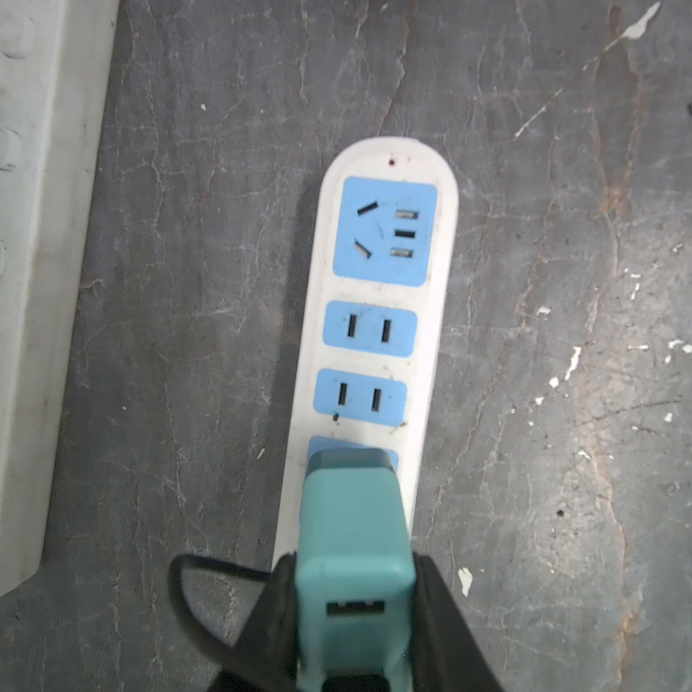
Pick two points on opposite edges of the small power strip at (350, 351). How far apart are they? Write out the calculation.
True span ≈ 5.0 cm
Edges: (300, 345), (436, 362)
Span in the image = sqrt((436 - 300)^2 + (362 - 345)^2) = 137 px
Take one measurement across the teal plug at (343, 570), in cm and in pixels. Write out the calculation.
True span ≈ 2.4 cm
Edges: (296, 570), (414, 570)
Span in the image = 414 - 296 = 118 px
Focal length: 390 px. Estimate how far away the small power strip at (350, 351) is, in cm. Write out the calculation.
Depth = focal length * true span / span in the image = 390 * 5.0 / 137 = 14.2 cm
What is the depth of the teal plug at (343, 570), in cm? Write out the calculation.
Depth = focal length * true span / span in the image = 390 * 2.4 / 118 = 7.9 cm
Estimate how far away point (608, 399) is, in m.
0.157
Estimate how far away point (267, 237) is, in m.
0.175
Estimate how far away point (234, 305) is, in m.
0.179
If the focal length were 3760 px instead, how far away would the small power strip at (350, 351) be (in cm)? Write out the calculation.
Depth = focal length * true span / span in the image = 3760 * 5.0 / 137 = 137.2 cm
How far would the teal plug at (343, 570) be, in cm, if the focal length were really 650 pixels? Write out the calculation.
Depth = focal length * true span / span in the image = 650 * 2.4 / 118 = 13.2 cm
